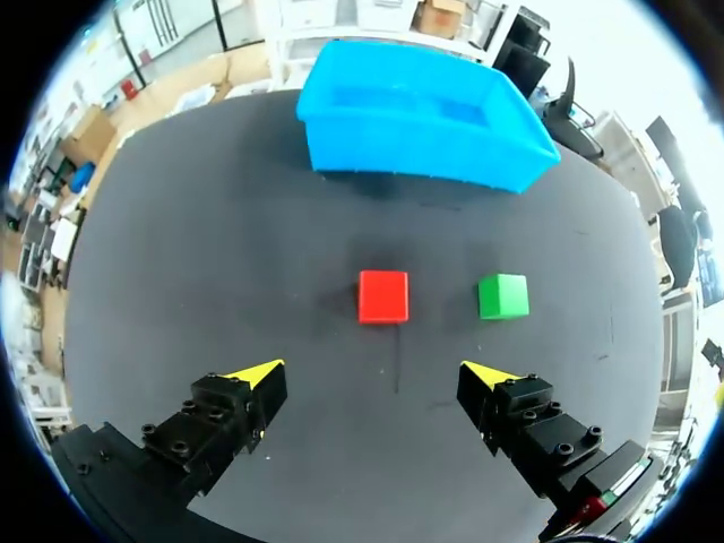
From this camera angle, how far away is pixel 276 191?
0.614 feet

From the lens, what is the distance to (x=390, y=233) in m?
0.186

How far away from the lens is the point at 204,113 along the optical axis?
0.700ft

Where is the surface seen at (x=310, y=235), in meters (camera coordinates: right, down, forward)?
(-0.048, -0.032, 0.179)

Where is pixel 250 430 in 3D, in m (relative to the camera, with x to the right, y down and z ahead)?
(-0.042, 0.053, 0.062)

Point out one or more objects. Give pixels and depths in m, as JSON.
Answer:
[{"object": "red cube", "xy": [382, 296], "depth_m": 0.144}, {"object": "blue plastic box", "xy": [419, 154], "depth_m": 0.177}]

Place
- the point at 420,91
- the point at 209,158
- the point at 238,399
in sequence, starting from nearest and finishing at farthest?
the point at 238,399, the point at 209,158, the point at 420,91

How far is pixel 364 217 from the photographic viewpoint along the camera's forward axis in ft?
0.616

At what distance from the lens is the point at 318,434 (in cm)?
14.1

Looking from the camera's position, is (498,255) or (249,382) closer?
(249,382)

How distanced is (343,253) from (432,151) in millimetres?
111

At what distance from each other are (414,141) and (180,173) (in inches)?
9.82

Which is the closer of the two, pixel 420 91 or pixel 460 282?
pixel 460 282

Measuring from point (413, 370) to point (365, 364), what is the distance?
0.113 ft

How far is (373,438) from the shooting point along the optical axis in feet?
0.474

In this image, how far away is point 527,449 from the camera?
0.127 feet

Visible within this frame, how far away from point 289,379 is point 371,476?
0.329 ft

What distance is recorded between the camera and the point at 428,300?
0.573 ft
